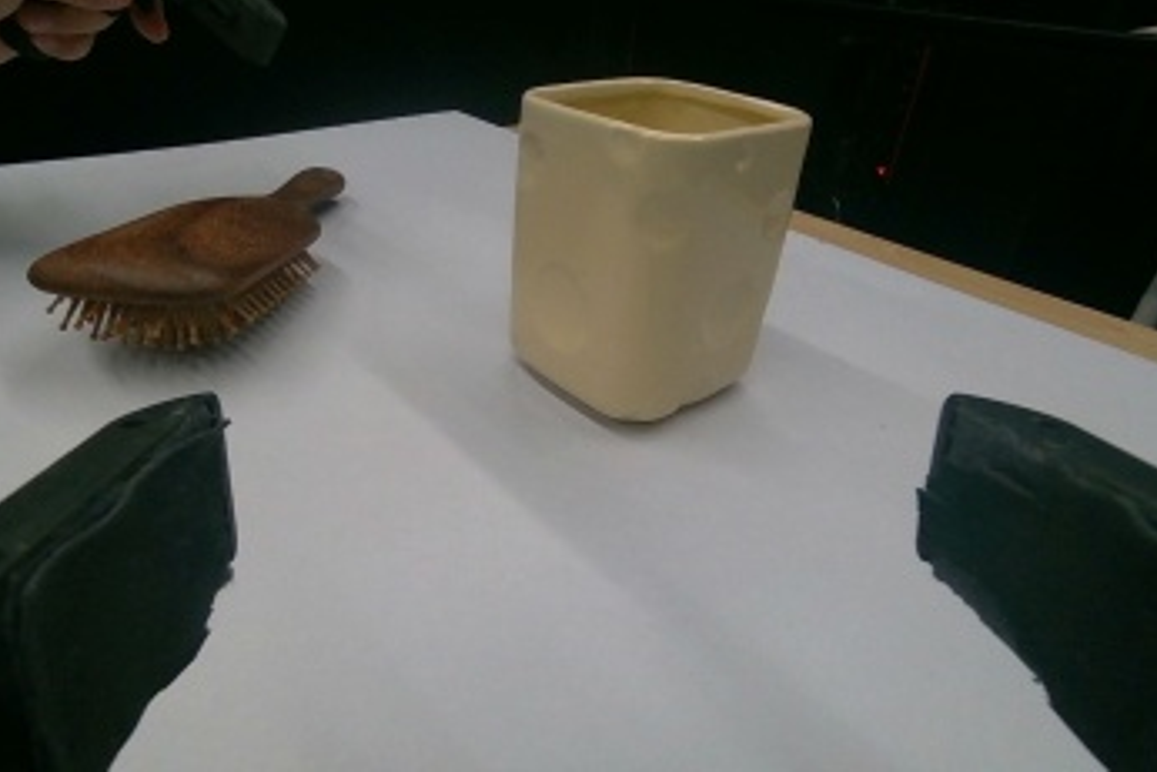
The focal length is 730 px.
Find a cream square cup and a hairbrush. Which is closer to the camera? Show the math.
Cream square cup: pixel (660, 158), depth ≈ 21.6 cm
Hairbrush: pixel (172, 279), depth ≈ 26.7 cm
Depths: 21.6 < 26.7
Closer to the camera: cream square cup
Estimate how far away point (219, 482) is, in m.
0.084
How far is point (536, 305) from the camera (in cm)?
27.9
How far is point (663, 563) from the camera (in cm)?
21.7
